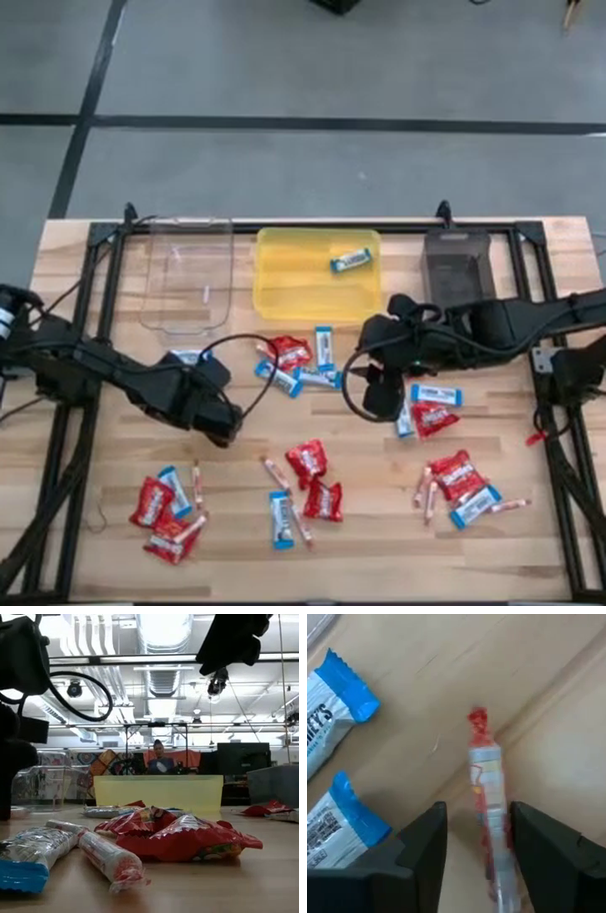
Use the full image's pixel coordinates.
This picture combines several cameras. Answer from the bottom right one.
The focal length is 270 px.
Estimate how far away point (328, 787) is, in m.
0.122
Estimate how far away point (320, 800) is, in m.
0.111
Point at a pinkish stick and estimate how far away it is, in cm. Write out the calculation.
Position in the image: (488, 801)
Edge pixels: (478, 812), (506, 808)
Size in pixels = sqrt((506 - 478)^2 + (812 - 808)^2) = 28 px
Actual size: about 1.0 cm
Distance = focal length * actual size / size in pixels = 270 * 1.0 / 28 = 9.6 cm
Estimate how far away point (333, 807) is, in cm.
10.8
